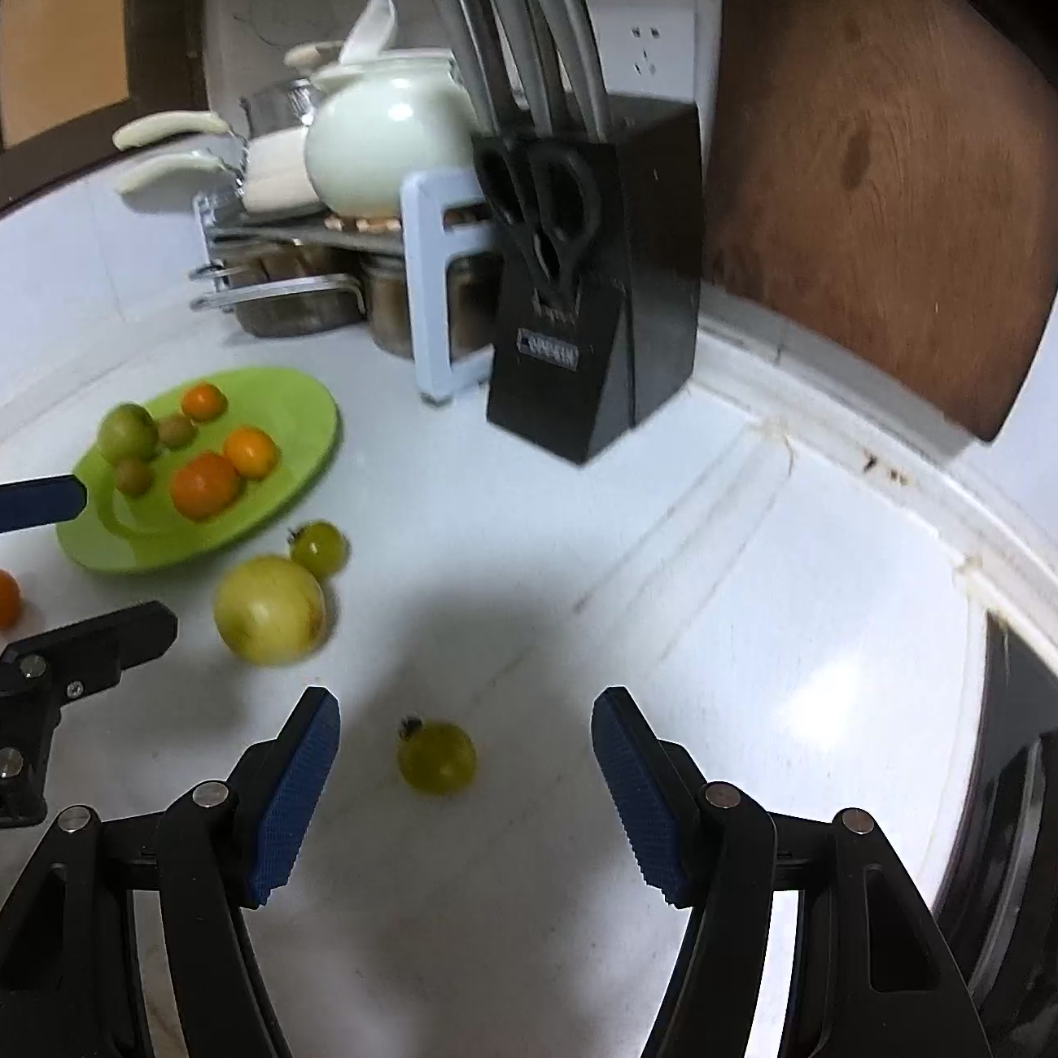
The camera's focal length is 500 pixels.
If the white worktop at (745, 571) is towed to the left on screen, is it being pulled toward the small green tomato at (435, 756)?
yes

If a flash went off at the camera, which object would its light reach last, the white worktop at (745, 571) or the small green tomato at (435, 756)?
the white worktop

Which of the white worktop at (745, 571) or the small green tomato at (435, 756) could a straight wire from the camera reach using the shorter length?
the small green tomato

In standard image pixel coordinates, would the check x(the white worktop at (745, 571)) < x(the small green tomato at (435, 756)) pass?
no

